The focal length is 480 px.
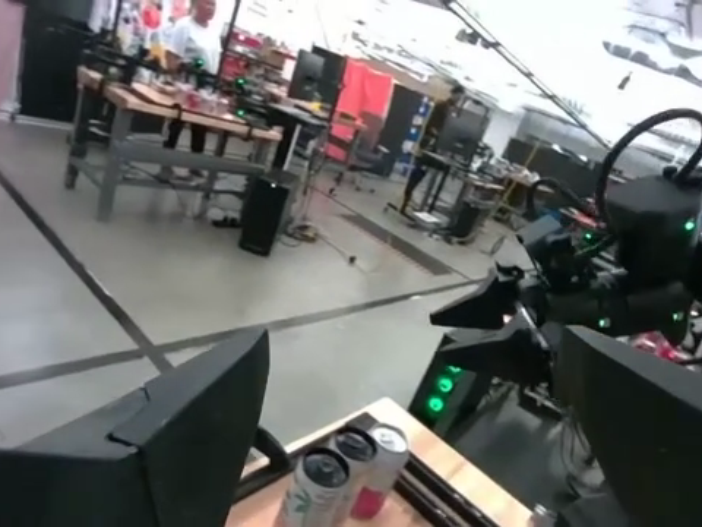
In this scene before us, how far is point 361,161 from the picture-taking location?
6.129m

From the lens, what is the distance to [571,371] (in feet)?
0.330

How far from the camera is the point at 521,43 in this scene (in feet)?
15.825

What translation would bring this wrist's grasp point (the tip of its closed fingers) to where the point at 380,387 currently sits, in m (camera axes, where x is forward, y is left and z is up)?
(2.462, -0.149, -0.652)

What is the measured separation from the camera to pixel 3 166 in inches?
135.88

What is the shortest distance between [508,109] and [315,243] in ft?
8.948

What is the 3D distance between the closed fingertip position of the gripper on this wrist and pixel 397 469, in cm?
57.5

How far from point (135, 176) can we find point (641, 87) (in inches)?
183.73

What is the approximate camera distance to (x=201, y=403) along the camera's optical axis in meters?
0.074

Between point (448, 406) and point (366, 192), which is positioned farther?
point (366, 192)

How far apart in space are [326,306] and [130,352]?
1.389m

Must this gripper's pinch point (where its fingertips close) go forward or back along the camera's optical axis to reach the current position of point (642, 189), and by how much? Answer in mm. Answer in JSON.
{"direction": "forward", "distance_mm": 247}

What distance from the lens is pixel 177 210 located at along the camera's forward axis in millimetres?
3872

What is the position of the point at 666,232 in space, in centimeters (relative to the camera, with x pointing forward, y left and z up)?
(32.9, -22.8, 2.3)

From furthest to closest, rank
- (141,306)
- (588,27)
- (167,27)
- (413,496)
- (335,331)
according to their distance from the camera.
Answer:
(588,27)
(167,27)
(335,331)
(141,306)
(413,496)

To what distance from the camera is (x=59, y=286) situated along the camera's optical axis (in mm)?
2383

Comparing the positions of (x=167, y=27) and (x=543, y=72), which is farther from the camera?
(x=543, y=72)

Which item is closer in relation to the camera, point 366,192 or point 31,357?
point 31,357

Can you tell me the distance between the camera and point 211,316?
262.9 cm

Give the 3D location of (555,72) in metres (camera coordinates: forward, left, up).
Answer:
(4.803, -2.119, 1.982)

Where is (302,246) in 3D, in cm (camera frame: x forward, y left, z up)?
(415.1, 42.0, 14.5)

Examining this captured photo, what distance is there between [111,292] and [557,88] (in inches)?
180.07

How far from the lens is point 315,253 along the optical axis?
13.401ft

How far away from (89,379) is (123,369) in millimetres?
140

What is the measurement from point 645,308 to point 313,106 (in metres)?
4.616

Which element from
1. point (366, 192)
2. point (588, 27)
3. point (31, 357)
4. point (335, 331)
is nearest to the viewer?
point (31, 357)

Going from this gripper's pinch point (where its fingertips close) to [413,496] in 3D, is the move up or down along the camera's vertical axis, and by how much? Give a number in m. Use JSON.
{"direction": "down", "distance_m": 0.334}
